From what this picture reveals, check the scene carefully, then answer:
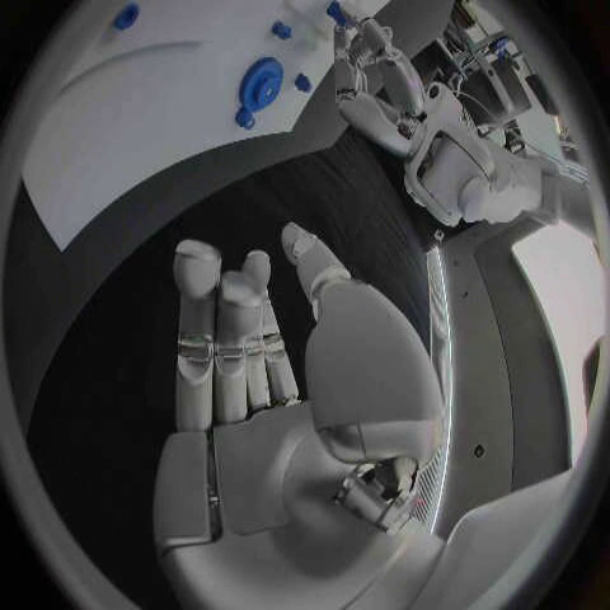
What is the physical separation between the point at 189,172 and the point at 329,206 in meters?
1.000

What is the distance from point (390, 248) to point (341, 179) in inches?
27.67

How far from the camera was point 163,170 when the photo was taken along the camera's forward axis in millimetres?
136

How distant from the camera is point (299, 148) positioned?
39.9cm

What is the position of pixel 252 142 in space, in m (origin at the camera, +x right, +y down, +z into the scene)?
(-0.083, -0.221, 0.238)

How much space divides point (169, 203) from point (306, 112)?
30.2 centimetres

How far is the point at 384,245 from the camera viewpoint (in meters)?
1.402

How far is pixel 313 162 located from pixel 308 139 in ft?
2.631

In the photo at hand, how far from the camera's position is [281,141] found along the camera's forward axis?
30.6 cm

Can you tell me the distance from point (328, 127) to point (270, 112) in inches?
12.74

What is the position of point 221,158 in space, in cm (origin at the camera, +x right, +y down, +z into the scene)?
(-12.0, -17.8, 21.0)

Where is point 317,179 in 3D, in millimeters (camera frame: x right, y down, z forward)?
(110, -666, 1032)

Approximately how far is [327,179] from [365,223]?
0.424 m

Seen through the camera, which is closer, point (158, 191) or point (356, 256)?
point (158, 191)

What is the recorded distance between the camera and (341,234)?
104.9 cm

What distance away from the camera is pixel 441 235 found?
2.222 m

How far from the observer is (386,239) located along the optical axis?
4.839 ft

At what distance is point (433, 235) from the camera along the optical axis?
230.2 cm

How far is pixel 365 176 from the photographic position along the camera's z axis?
1.548 meters
